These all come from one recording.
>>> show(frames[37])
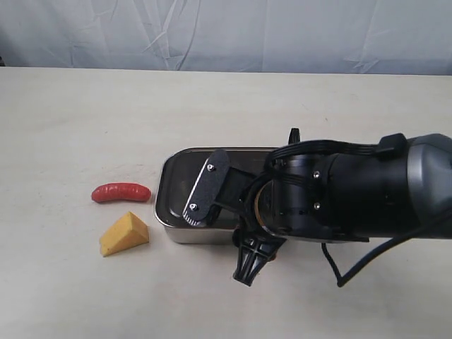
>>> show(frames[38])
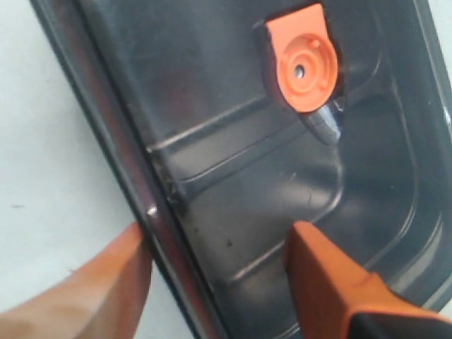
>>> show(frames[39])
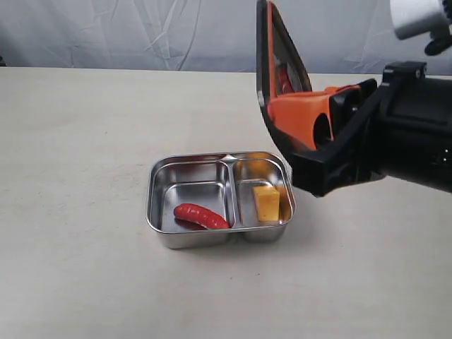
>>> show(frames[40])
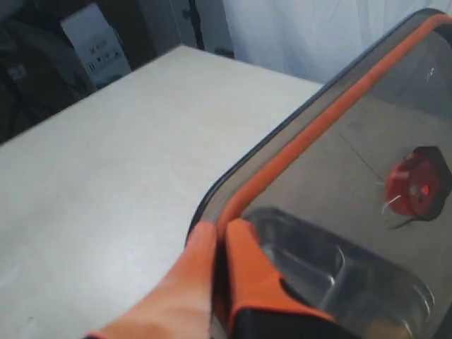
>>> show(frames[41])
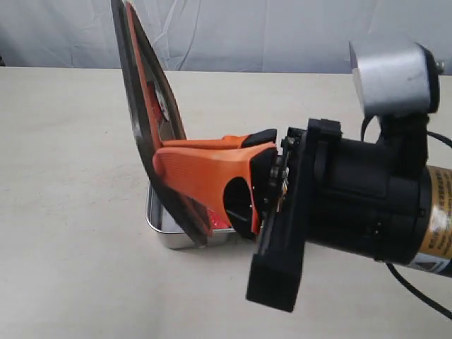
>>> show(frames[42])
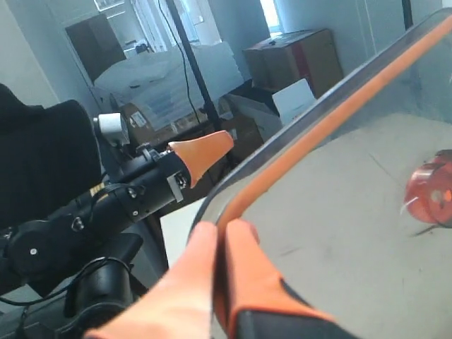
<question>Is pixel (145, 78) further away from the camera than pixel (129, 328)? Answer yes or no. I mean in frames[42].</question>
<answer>yes</answer>
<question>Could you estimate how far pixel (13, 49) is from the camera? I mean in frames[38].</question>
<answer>About 149 mm from the camera.</answer>
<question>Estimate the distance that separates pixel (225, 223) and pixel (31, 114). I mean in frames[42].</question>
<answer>Somewhere around 1030 mm.</answer>
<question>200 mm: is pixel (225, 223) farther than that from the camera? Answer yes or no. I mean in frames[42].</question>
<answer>no</answer>
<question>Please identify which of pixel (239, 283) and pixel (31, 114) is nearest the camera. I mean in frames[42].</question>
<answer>Pixel (239, 283) is the nearer one.</answer>
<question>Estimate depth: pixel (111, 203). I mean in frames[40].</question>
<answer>Pixel (111, 203) sits about 598 mm away.</answer>
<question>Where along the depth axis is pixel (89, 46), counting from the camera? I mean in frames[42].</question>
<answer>Depth: 2536 mm.</answer>
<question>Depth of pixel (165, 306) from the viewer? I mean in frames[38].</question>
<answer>Maybe 185 mm.</answer>
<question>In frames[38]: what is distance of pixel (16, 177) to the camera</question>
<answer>Roughly 152 mm from the viewpoint.</answer>
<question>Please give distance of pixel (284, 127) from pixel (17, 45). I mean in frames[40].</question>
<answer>That's roughly 2194 mm.</answer>
